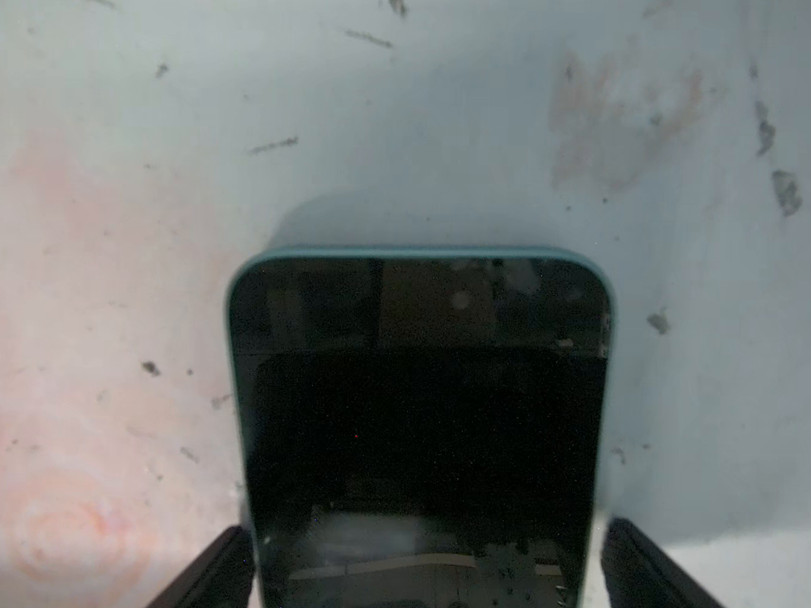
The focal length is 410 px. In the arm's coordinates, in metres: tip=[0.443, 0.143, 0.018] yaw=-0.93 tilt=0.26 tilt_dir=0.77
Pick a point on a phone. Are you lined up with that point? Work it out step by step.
Phone: pixel (421, 366)
Spot straight below the gripper: (417, 545)
Offset right in the image ≈ 0.001 m
Offset up in the image ≈ 0.044 m
Image right, in the arm's axes = (cos(yaw), sin(yaw)) = (cos(-0.93), sin(-0.93)) = (0.598, -0.802)
Image up, in the arm's axes = (-sin(yaw), cos(yaw)) = (0.802, 0.598)
Move = offset right × image right + offset up × image up = 0.001 × (0.598, -0.802) + 0.044 × (0.802, 0.598) = (0.036, 0.026) m
New position = tip + move = (0.443, 0.143) + (0.036, 0.026) = (0.479, 0.169) m
Distance to move = √(0.036² + 0.026²) = 0.044 m
Lined up (within 0.02 m)? 0.044 ≥ 0.02, so no
